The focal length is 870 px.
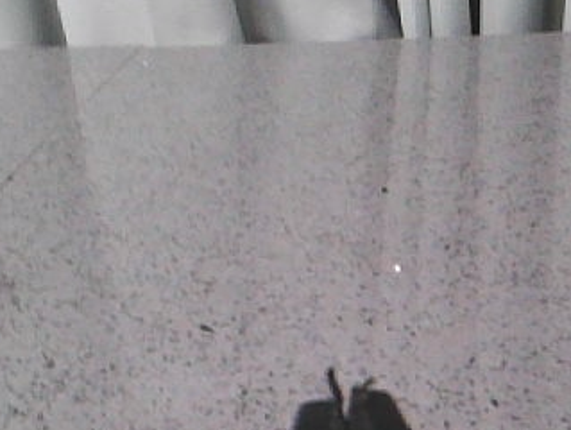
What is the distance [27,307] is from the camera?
0.321m

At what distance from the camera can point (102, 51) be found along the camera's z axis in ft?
2.053

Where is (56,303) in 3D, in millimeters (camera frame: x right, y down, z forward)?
(-81, 32, 321)

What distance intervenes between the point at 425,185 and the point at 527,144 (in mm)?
67

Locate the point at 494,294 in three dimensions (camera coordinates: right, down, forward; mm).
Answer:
(72, 28, 299)

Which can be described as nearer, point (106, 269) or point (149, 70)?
point (106, 269)

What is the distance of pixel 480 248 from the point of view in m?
0.328

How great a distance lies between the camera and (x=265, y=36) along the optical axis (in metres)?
0.646

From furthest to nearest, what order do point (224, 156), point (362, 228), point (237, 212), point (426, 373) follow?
point (224, 156), point (237, 212), point (362, 228), point (426, 373)

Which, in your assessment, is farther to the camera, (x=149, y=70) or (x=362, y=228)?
(x=149, y=70)

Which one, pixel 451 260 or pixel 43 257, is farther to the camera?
pixel 43 257

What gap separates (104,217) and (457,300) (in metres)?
0.163

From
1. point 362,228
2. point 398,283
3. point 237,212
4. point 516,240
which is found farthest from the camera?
point 237,212

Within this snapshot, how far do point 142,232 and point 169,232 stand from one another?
1.1 centimetres

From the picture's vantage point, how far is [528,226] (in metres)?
0.341

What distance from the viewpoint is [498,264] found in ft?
1.037

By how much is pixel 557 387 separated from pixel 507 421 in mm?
21

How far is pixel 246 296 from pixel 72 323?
6.0cm

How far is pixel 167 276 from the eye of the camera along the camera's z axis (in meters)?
0.331

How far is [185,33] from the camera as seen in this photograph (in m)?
0.623

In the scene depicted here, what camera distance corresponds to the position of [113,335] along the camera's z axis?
299mm

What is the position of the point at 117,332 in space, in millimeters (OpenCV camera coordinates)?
(-56, 39, 300)

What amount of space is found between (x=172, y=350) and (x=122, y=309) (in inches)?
1.38
